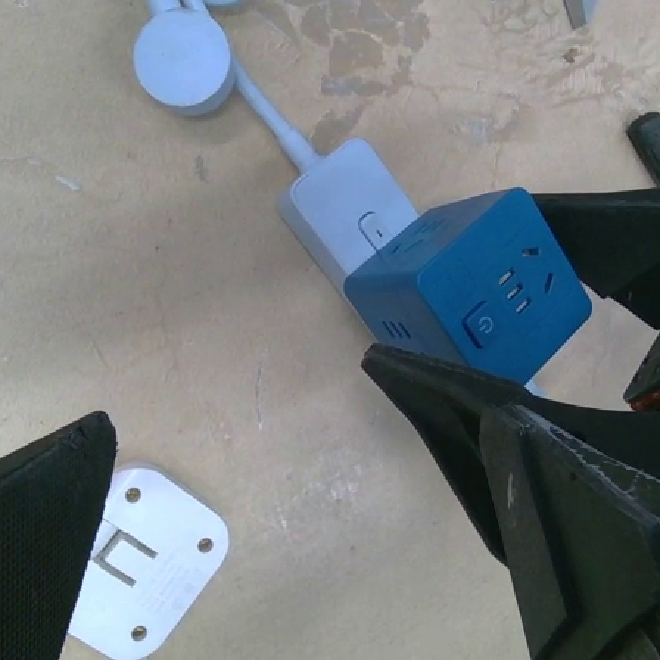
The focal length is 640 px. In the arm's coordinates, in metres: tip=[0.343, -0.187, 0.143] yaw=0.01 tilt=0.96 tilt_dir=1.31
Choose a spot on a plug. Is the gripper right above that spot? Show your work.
Plug: at (345, 208)
Where the gripper would land: (209, 386)
Error right in the image ≈ 0.049 m
Error up in the image ≈ 0.076 m
Image right, in the arm's axes = (cos(yaw), sin(yaw)) = (cos(0.01), sin(0.01)) = (1.000, 0.010)
Image up, in the arm's axes = (-sin(yaw), cos(yaw)) = (-0.010, 1.000)
Move = error right * image right + error up * image up = 0.049 * (1.000, 0.010) + 0.076 * (-0.010, 1.000) = (0.048, 0.076) m
Goal = tip + move = (0.343, -0.187) + (0.048, 0.076) = (0.391, -0.111) m
Length of the move = sqrt(0.048^2 + 0.076^2) = 0.090 m
Lined up (within 0.02 m)? 0.090 >= 0.02, so no
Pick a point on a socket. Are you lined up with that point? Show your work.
Socket: at (476, 292)
Where the gripper would land: (209, 386)
Error right in the image ≈ 0.074 m
Error up in the image ≈ 0.036 m
Image right, in the arm's axes = (cos(yaw), sin(yaw)) = (cos(0.01), sin(0.01)) = (1.000, 0.010)
Image up, in the arm's axes = (-sin(yaw), cos(yaw)) = (-0.010, 1.000)
Move = error right * image right + error up * image up = 0.074 * (1.000, 0.010) + 0.036 * (-0.010, 1.000) = (0.074, 0.037) m
Goal = tip + move = (0.343, -0.187) + (0.074, 0.037) = (0.417, -0.150) m
Length of the move = sqrt(0.074^2 + 0.037^2) = 0.083 m
Lined up (within 0.02 m)? 0.083 >= 0.02, so no
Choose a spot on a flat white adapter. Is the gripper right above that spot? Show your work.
Flat white adapter: at (142, 557)
Where the gripper would land: (209, 386)
Error right in the image ≈ -0.028 m
Error up in the image ≈ -0.064 m
Image right, in the arm's axes = (cos(yaw), sin(yaw)) = (cos(0.01), sin(0.01)) = (1.000, 0.010)
Image up, in the arm's axes = (-sin(yaw), cos(yaw)) = (-0.010, 1.000)
Move = error right * image right + error up * image up = -0.028 * (1.000, 0.010) + (-0.064) * (-0.010, 1.000) = (-0.027, -0.064) m
Goal = tip + move = (0.343, -0.187) + (-0.027, -0.064) = (0.316, -0.251) m
Length of the move = sqrt((-0.027)^2 + (-0.064)^2) = 0.069 m
Lined up (within 0.02 m)? 0.069 >= 0.02, so no
